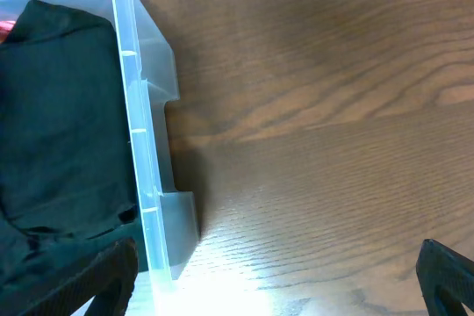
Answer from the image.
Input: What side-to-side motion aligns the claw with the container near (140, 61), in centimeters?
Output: 9.2 to the left
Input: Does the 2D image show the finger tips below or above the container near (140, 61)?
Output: below
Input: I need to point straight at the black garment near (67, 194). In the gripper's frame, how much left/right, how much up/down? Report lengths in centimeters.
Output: 17.5 to the left, 5.5 down
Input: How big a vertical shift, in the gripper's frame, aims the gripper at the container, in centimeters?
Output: 5.0 up
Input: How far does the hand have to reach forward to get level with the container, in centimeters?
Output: 12.5
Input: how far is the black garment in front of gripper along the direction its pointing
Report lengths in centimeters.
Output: 12.7
